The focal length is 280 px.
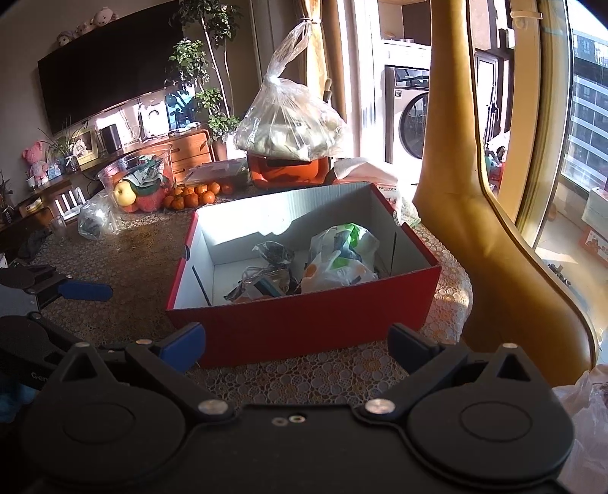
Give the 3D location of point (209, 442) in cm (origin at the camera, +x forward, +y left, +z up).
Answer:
(4.5, 1.7, -3.6)

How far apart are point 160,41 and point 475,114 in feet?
6.376

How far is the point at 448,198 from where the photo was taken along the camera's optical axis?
0.570 metres

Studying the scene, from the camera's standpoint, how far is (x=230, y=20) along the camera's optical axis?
49.47 inches

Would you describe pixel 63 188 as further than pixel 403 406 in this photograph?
Yes

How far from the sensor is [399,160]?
170.0cm

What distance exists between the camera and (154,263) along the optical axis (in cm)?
50.2

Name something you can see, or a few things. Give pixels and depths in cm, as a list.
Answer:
- red box (304, 323): 27.5 cm

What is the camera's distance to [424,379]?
0.066 meters

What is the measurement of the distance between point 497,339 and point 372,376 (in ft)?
1.201

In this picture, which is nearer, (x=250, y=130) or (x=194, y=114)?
(x=250, y=130)

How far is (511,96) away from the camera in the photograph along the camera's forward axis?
1.602m

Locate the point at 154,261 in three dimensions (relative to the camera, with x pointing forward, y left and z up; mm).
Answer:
(508, 280, -4)

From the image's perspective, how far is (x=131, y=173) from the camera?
0.657 m

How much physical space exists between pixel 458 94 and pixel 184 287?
0.636m

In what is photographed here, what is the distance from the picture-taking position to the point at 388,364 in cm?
29.9

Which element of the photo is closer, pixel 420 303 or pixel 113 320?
pixel 420 303

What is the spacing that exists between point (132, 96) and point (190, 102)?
443 millimetres
